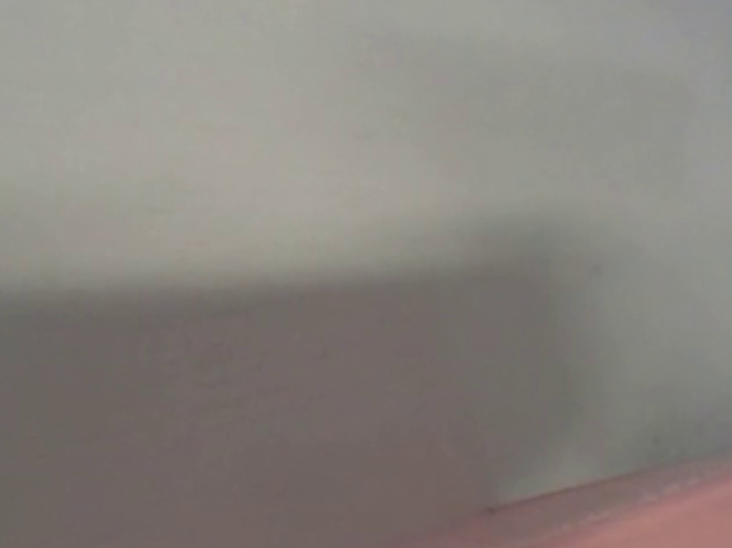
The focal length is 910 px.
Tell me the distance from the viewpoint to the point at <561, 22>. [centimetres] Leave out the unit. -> 37.0
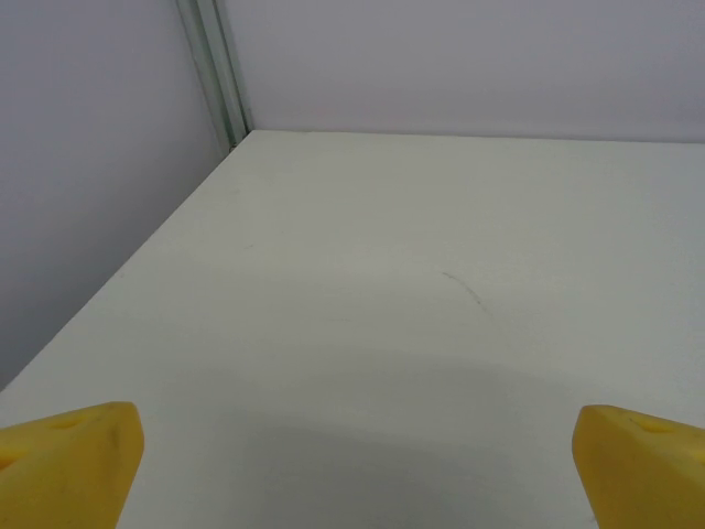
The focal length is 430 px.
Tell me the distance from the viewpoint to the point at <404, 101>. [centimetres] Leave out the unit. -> 42.1
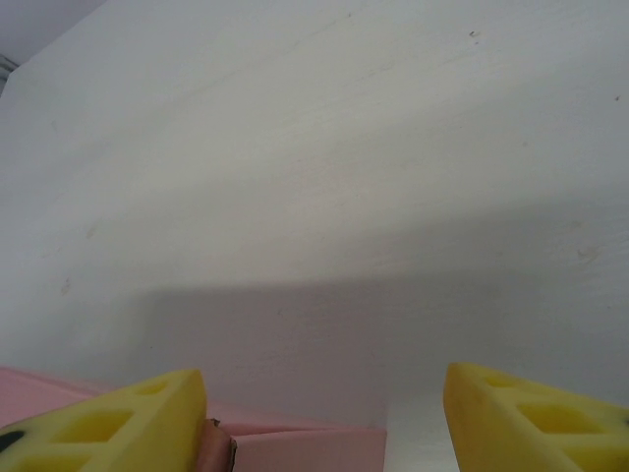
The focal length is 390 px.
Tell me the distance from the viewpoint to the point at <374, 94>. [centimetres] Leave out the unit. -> 23.2
